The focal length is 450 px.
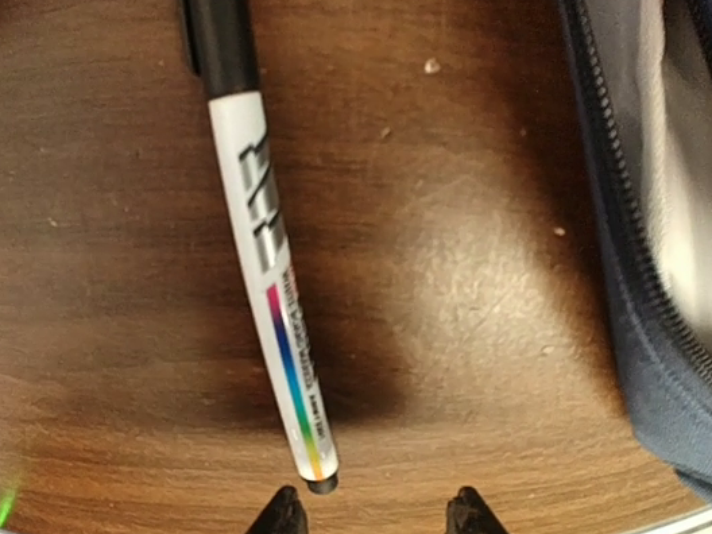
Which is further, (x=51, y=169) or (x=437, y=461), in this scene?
(x=437, y=461)

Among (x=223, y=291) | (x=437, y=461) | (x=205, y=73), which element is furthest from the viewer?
(x=437, y=461)

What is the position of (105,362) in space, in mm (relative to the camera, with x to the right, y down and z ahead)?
(-65, 24, 104)

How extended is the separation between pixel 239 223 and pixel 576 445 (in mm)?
121

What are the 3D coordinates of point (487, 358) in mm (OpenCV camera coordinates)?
(33, 23, 111)

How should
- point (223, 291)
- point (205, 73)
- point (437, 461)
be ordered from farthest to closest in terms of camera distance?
point (437, 461) → point (223, 291) → point (205, 73)

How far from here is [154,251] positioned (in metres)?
0.095

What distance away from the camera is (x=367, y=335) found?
0.347 feet

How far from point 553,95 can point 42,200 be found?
119 mm

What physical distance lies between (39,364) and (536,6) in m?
0.153

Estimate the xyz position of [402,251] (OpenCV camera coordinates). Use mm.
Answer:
(10, -3, 99)

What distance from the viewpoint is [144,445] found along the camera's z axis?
0.114m

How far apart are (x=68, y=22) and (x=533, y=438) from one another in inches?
6.43

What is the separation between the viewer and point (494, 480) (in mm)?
128

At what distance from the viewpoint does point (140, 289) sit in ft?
0.321

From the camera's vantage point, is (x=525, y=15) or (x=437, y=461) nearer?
(x=525, y=15)

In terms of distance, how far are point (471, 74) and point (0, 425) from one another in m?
0.168

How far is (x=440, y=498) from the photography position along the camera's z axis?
0.129 meters

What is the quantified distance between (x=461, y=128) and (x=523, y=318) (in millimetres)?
49

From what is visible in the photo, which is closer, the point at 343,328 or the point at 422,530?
the point at 343,328

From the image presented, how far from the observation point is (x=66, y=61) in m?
0.078

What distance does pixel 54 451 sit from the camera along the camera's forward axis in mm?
114

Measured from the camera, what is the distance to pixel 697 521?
0.160 meters
